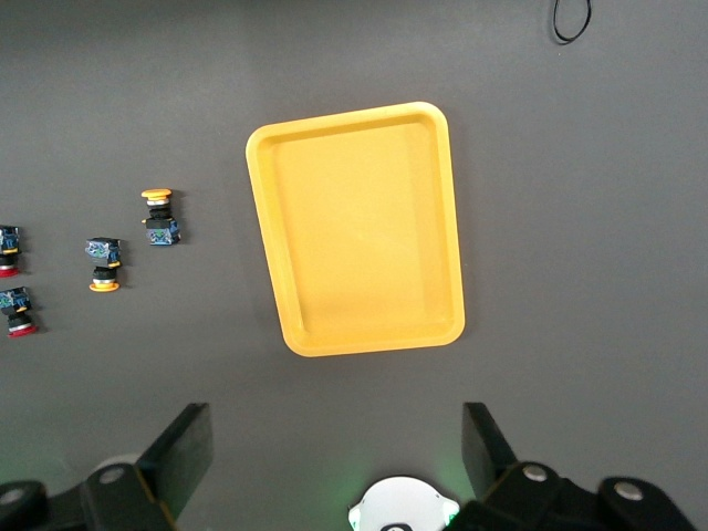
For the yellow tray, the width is twenty-seven centimetres.
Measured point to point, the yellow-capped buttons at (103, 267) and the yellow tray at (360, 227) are forty centimetres apart.
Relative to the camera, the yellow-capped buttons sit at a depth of sixty-five centimetres.
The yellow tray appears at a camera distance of sixty-one centimetres.
